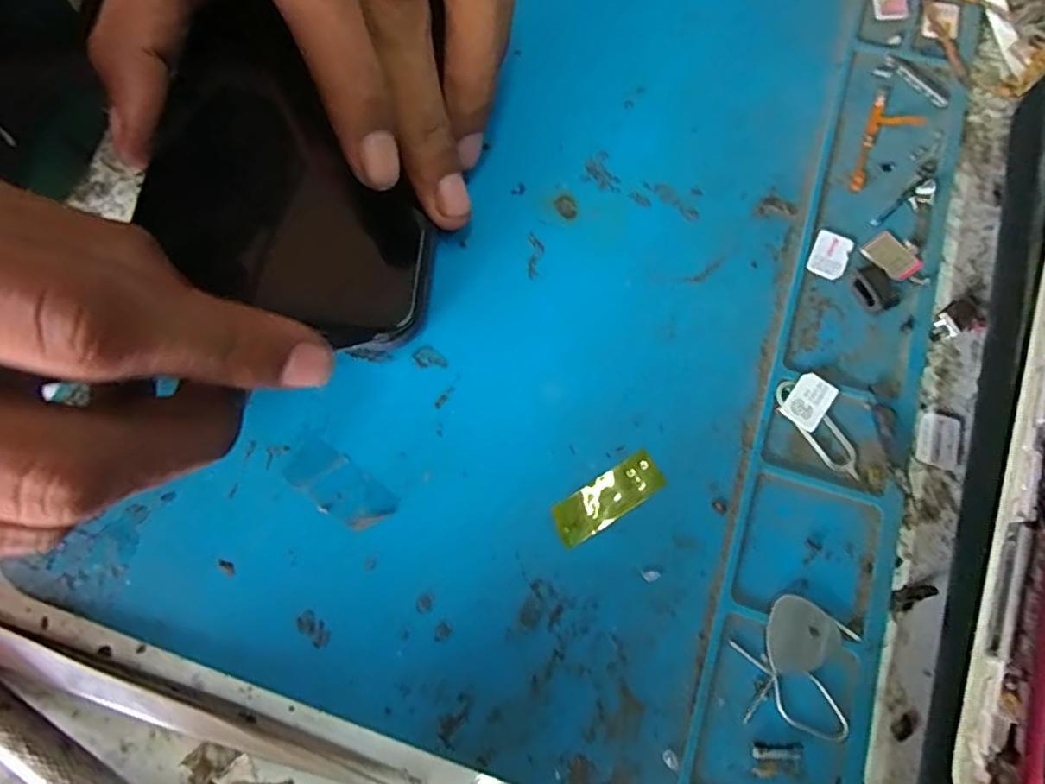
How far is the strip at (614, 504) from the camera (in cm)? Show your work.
Endpoints: (557, 532), (657, 466)
Physical size ≈ 2.7 cm
Apparent size = √((657 - 557)² + (532 - 466)²) = 120 px
Focal length ≈ 610 px
Distance = focal length · physical size / apparent size = 610 · 2.7 / 120 = 13.7 cm
